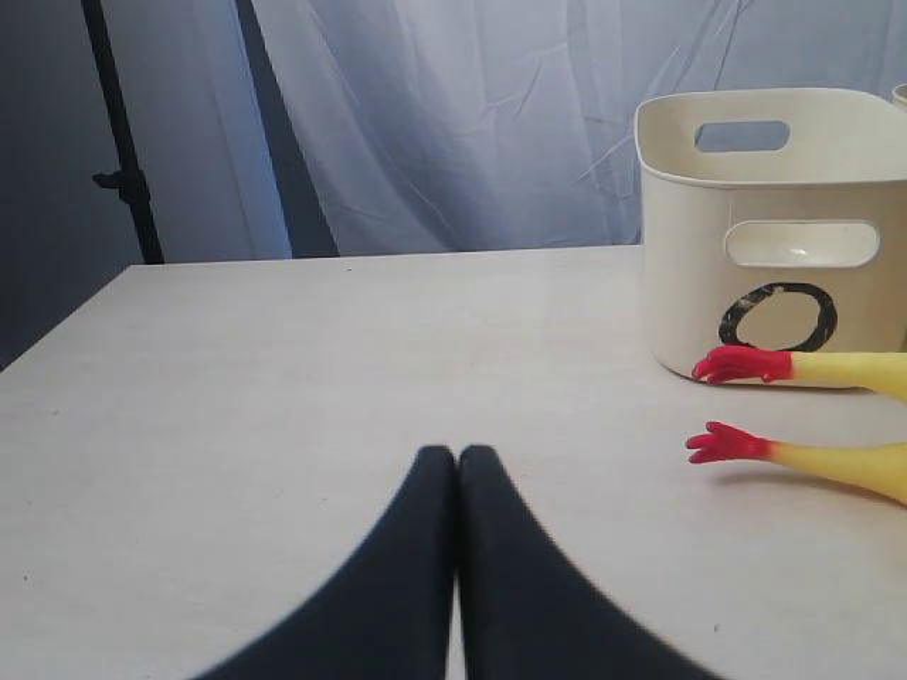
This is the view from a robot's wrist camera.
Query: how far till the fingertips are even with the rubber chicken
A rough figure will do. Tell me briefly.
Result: About 20 cm.
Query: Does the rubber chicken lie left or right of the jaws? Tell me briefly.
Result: Right.
